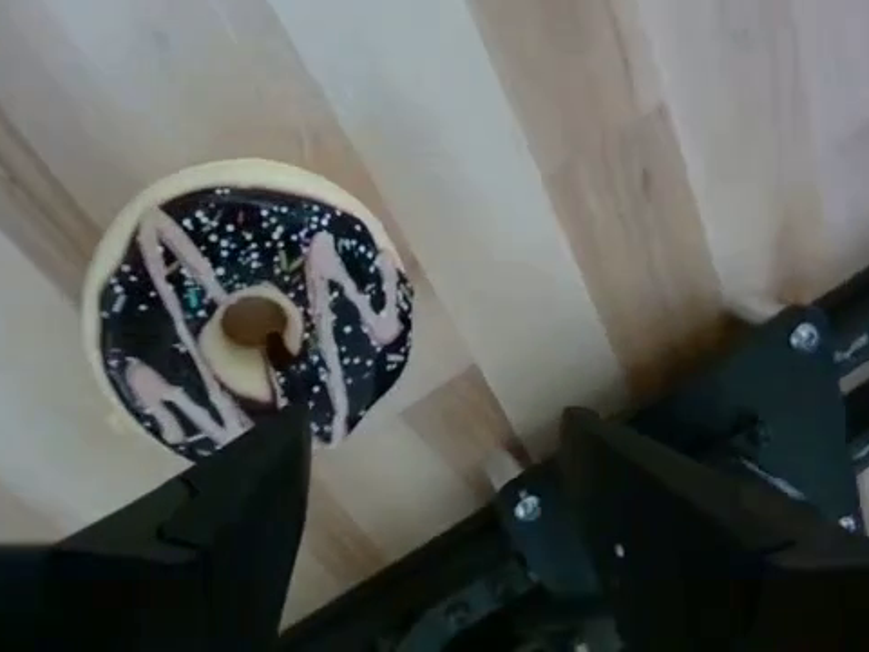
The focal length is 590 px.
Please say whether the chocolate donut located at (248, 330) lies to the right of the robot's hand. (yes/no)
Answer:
No
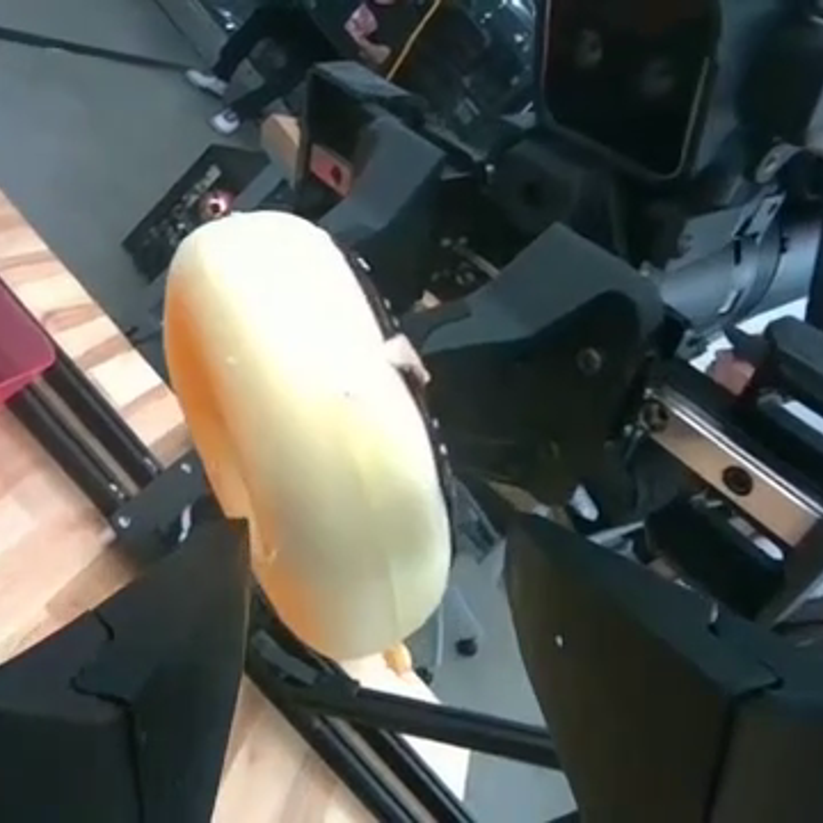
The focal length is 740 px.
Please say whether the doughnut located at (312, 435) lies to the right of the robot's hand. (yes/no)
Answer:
No
